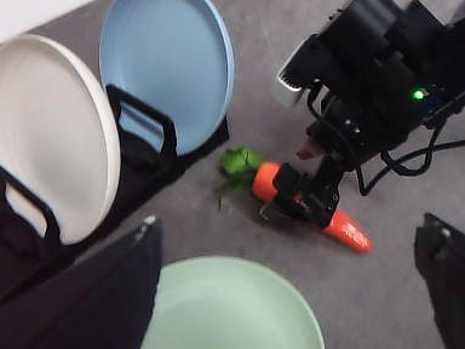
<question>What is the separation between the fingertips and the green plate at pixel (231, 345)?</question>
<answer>38 cm.</answer>
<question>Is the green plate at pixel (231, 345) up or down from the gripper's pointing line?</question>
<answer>Down.</answer>
